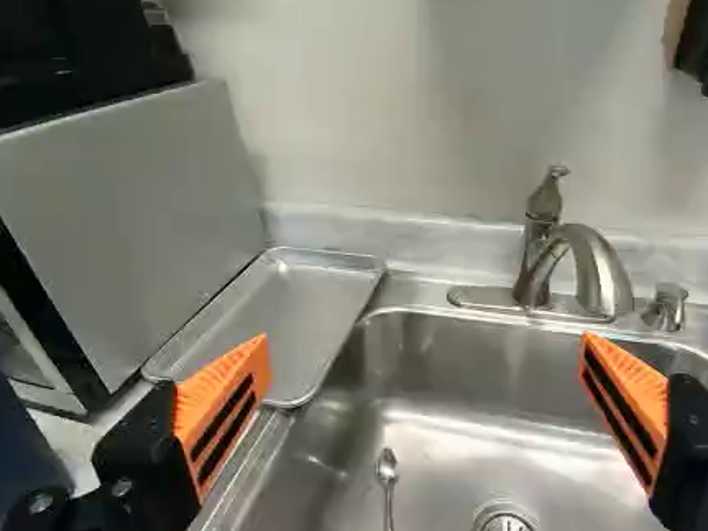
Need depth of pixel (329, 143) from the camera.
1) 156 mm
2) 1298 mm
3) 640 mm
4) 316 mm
3
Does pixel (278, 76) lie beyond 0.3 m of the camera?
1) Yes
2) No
1
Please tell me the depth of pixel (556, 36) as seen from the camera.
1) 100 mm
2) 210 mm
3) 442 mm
3
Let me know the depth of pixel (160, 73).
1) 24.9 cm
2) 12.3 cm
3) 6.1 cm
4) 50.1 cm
4
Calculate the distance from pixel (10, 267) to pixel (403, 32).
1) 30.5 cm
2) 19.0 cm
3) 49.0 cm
3
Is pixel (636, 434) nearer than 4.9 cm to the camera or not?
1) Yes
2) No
2
